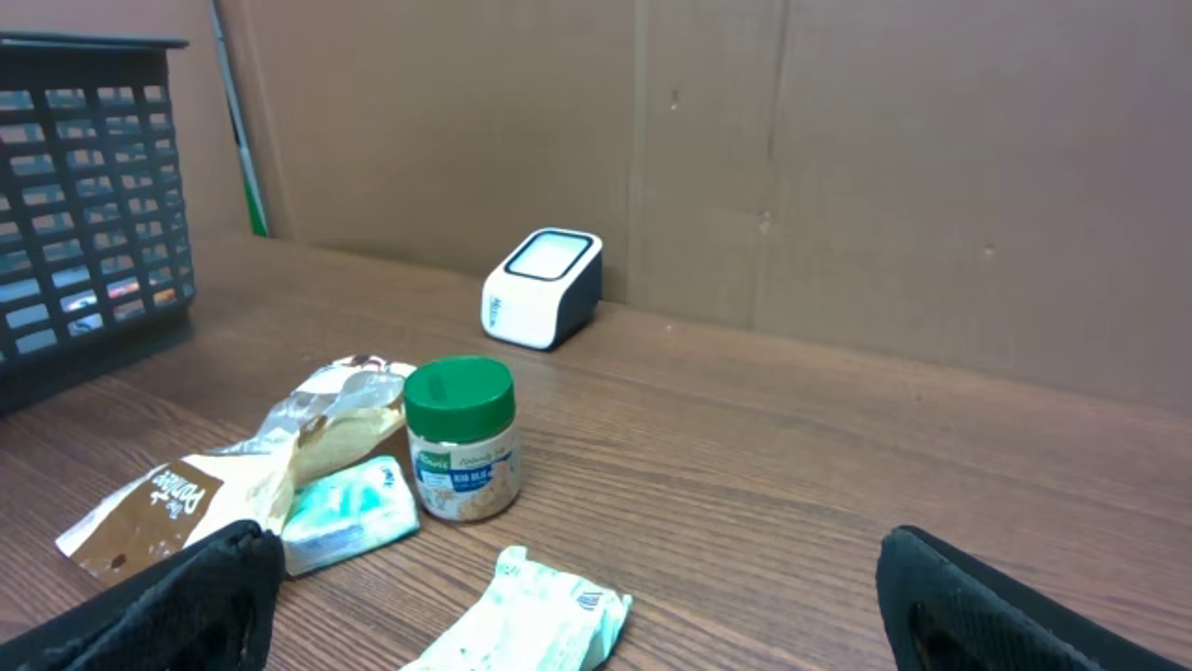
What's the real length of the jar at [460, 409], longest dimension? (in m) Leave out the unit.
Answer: 0.098
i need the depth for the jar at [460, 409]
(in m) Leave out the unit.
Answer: 0.339
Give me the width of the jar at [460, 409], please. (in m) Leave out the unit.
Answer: 0.064
